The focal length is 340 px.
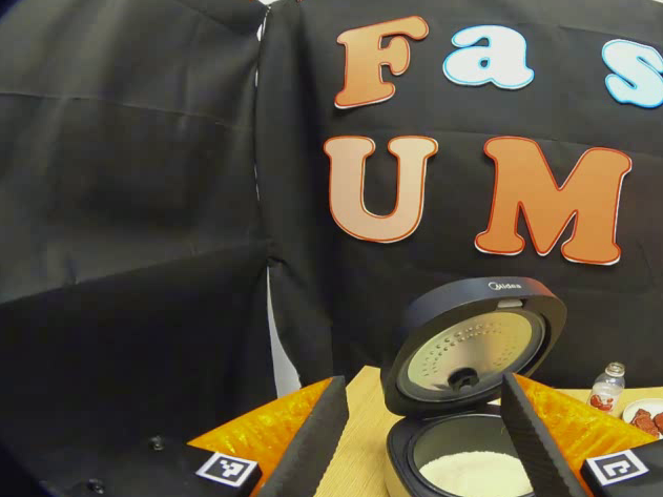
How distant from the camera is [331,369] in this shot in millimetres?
1105

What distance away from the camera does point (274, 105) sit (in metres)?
0.95

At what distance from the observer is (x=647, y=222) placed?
0.52 meters

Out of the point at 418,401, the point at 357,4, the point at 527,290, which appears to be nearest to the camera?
the point at 527,290

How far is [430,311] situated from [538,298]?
115 mm

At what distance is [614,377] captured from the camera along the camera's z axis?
0.40 meters

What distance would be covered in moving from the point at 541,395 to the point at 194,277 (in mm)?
827

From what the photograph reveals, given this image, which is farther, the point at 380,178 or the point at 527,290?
the point at 380,178

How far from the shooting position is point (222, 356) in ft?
2.90

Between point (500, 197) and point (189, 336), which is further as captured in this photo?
point (189, 336)

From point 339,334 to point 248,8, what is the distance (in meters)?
1.29

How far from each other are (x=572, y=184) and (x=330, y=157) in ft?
2.06

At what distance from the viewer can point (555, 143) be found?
1.969 feet

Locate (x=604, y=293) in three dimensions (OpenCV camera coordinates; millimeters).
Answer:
(632, 132, 593)

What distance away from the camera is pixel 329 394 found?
134 millimetres

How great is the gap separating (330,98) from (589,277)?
0.87 meters

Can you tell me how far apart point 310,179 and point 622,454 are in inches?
38.81

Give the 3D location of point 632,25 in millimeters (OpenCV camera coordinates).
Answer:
(744, -706, 420)

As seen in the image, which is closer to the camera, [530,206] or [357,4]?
[530,206]

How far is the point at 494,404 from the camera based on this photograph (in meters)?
0.40

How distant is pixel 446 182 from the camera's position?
0.74 m

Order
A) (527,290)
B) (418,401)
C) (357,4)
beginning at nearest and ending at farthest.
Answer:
(527,290) < (418,401) < (357,4)

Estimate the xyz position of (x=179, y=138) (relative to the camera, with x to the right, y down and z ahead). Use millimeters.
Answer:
(-399, -298, 743)
